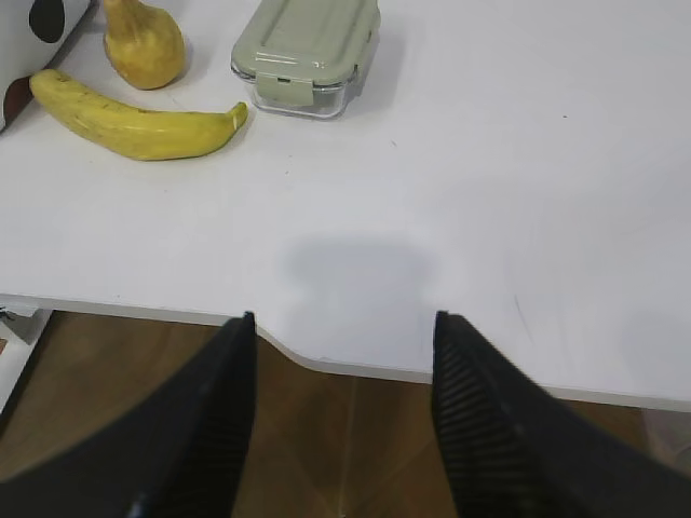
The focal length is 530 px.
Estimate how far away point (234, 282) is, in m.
0.37
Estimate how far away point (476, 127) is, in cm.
46.1
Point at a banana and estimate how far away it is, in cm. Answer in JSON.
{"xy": [140, 134], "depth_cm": 40.9}
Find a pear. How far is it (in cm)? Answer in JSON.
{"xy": [145, 43], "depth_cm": 44.4}
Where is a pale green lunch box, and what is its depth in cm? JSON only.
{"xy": [303, 53], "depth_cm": 41.4}
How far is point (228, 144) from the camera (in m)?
0.45
